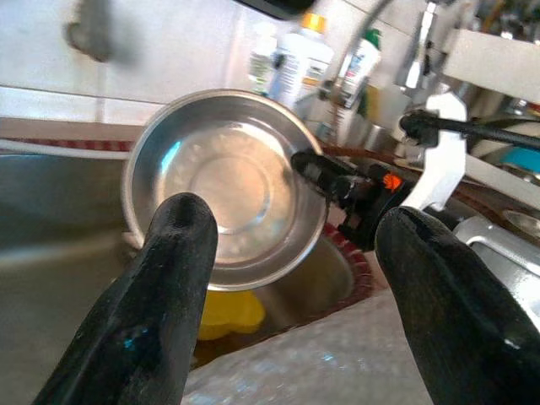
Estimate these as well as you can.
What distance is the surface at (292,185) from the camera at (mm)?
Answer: 297 mm
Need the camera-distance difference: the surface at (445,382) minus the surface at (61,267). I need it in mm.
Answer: -362 mm
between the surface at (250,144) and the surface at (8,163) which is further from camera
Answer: the surface at (8,163)
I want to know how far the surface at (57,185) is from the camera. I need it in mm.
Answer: 399 mm
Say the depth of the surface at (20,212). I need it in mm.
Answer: 388 mm
